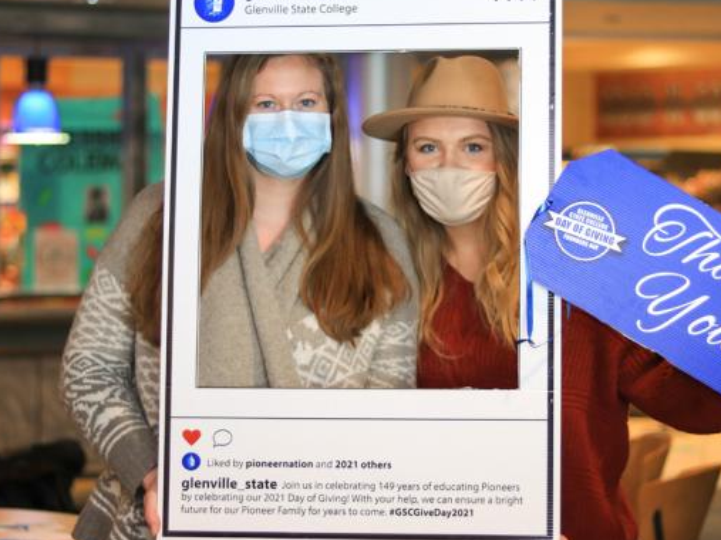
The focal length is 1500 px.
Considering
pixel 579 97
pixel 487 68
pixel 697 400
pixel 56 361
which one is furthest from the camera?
pixel 579 97

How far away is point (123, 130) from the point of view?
10.8 m

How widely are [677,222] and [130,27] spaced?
8752 mm

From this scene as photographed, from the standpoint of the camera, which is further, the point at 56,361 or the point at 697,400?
the point at 56,361

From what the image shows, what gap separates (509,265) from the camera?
82.3 inches

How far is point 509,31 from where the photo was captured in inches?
81.5

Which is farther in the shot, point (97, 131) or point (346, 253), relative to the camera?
point (97, 131)

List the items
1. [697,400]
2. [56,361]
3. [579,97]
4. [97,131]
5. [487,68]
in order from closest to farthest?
[487,68]
[697,400]
[56,361]
[97,131]
[579,97]

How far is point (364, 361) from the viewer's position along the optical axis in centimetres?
216

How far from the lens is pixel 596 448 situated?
2.49 metres

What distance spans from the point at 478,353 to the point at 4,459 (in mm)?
3456

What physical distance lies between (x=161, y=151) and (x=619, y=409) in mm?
8864

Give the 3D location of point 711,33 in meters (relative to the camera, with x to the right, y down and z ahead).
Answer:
(2.60, -1.75, 11.07)

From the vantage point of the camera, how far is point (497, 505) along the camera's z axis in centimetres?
206

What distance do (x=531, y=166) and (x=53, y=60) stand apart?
9.24 m

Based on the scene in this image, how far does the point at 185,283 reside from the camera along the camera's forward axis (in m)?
2.11

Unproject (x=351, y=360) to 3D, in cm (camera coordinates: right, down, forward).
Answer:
(-1, 13, 215)

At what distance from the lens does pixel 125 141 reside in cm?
1075

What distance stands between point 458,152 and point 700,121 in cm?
1205

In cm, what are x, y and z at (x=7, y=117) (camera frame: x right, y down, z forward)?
(-255, -110, 1078)

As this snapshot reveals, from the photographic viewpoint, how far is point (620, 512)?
2524 mm

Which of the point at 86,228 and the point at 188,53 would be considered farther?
the point at 86,228

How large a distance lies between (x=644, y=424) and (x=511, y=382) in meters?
9.69
